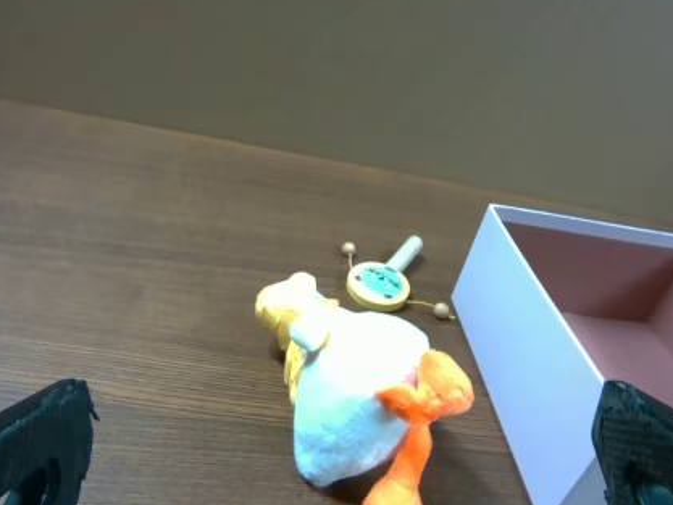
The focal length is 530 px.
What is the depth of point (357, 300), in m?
0.399
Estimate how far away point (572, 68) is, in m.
0.577
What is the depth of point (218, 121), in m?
0.594
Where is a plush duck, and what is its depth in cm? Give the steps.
Location: (375, 386)
Edges: (304, 476), (382, 313)
Size in the image = √((382 - 304)² + (476 - 313)²) = 181 px
Actual size ≈ 8.8 cm
Distance = focal length × actual size / size in the image = 530 × 8.8 / 181 = 25.8 cm
